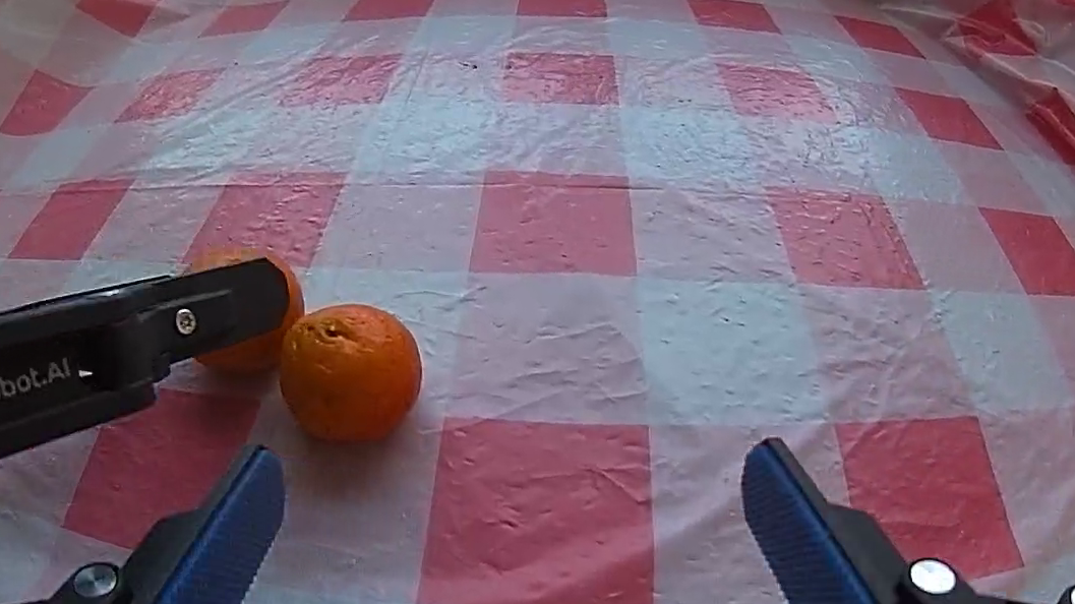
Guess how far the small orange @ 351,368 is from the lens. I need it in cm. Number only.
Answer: 14.9
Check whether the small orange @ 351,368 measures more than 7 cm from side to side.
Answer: No.
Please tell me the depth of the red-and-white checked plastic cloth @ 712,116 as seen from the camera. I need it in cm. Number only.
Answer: 27.8
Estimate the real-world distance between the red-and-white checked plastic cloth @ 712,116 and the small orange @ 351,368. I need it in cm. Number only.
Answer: 21.0
